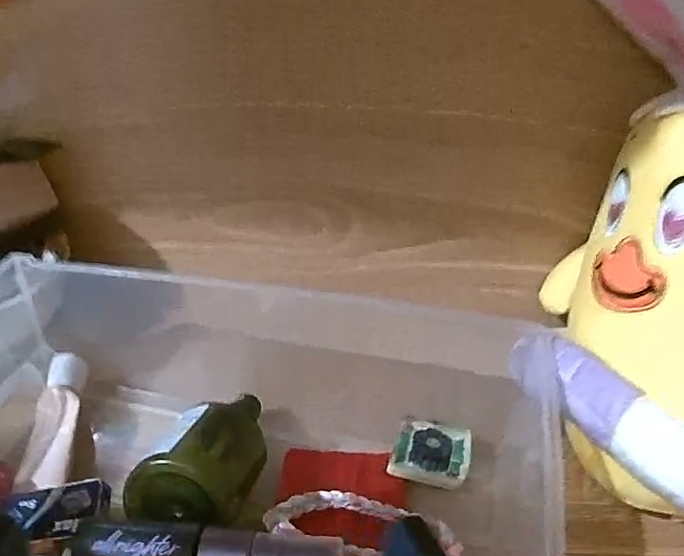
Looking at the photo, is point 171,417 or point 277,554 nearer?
point 277,554

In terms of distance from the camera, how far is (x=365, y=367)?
25.6 cm

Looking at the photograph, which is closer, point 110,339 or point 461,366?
point 461,366

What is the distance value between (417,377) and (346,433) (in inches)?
1.86

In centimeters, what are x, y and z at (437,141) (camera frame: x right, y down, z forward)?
(5.3, -7.3, 30.7)

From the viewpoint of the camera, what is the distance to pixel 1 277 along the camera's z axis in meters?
0.26

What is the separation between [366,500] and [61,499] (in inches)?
4.78

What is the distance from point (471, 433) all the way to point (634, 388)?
9.1 centimetres

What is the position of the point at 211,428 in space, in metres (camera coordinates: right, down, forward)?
(-0.047, 0.055, 0.209)

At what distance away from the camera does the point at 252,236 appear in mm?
346

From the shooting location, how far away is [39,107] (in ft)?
1.03

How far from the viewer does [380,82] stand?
11.65 inches

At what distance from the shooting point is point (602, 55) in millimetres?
271

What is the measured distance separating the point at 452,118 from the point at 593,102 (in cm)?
7.8

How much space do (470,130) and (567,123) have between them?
0.176 ft

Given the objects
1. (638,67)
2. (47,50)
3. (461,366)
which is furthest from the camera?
(47,50)

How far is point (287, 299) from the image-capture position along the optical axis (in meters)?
0.24

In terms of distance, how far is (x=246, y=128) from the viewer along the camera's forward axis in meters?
0.31

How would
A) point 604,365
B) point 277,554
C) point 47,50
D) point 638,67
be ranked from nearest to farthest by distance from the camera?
point 277,554 → point 604,365 → point 638,67 → point 47,50

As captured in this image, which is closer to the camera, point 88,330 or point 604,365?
point 604,365

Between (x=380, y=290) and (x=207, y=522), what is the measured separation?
198 mm

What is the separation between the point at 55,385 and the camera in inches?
10.36

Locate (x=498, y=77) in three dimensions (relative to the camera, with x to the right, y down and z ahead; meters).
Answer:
(0.084, -0.104, 0.286)
